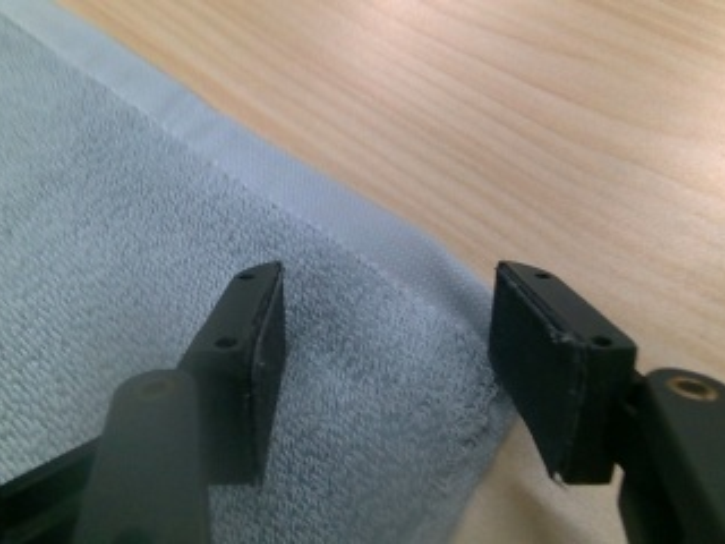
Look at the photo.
the surface at (388, 461) vs the surface at (195, 239) farther:
surface at (195, 239)
the surface at (399, 98) camera depth (centimeters):
15.4
the surface at (159, 116) observed depth (centimeters):
15.6
the surface at (350, 440) z-depth (centimeters):
11.0
